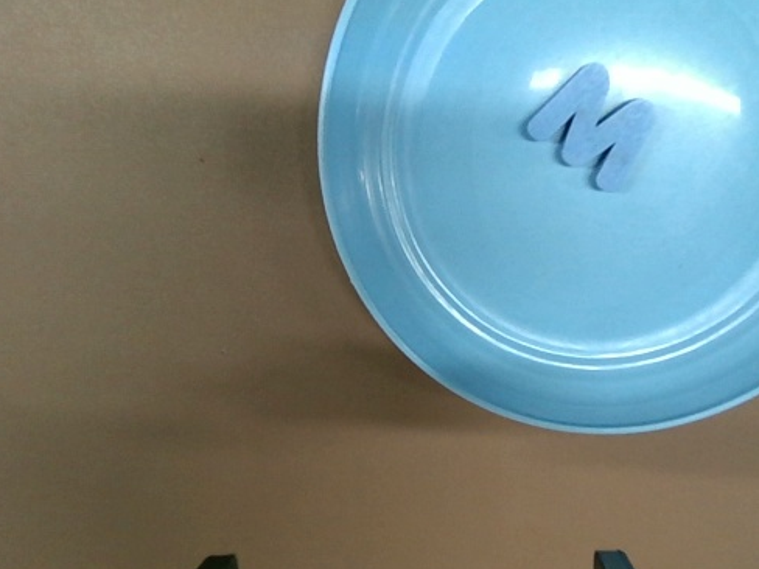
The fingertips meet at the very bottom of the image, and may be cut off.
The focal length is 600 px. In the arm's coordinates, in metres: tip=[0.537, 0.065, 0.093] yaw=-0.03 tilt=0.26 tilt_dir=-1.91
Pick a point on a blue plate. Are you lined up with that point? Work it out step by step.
Blue plate: at (621, 190)
Spot straight below the gripper: (448, 400)
Gap right in the picture ≈ 0.063 m
Gap up in the picture ≈ 0.088 m
Picture right, in the arm's axes = (cos(yaw), sin(yaw)) = (cos(-0.03), sin(-0.03)) = (1.000, -0.030)
Picture up, in the arm's axes = (-sin(yaw), cos(yaw)) = (0.030, 1.000)
Move = gap right × picture right + gap up × picture up = 0.063 × (1.000, -0.030) + 0.088 × (0.030, 1.000) = (0.066, 0.086) m
New position = tip + move = (0.537, 0.065) + (0.066, 0.086) = (0.603, 0.151) m
Distance to move = √(0.066² + 0.086²) = 0.108 m
Lined up (within 0.02 m)? 0.108 ≥ 0.02, so no
